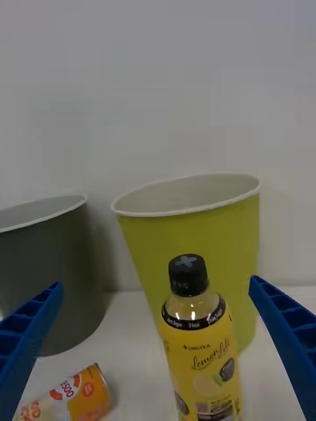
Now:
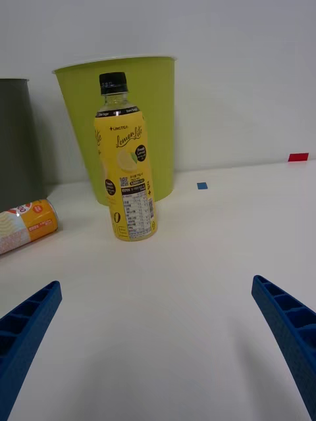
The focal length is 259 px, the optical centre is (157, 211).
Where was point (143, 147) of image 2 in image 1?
[230, 361]
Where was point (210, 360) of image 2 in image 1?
out of view
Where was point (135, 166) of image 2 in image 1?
[219, 390]
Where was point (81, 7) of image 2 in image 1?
[145, 119]
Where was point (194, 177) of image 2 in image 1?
hidden
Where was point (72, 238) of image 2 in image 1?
out of view
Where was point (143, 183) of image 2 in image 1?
[230, 405]
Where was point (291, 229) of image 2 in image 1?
out of view
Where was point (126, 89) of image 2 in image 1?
[206, 285]
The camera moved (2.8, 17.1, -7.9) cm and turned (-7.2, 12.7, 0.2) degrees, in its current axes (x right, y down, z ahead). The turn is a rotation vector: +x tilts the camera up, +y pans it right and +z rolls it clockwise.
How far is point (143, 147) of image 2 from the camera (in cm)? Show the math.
Same point in image 1: (230, 361)
Lens distortion: too large to triangulate
Depth ≈ 30.9 cm
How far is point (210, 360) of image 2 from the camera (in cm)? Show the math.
Same point in image 1: out of view, so can't triangulate
Depth ≈ 19.1 cm
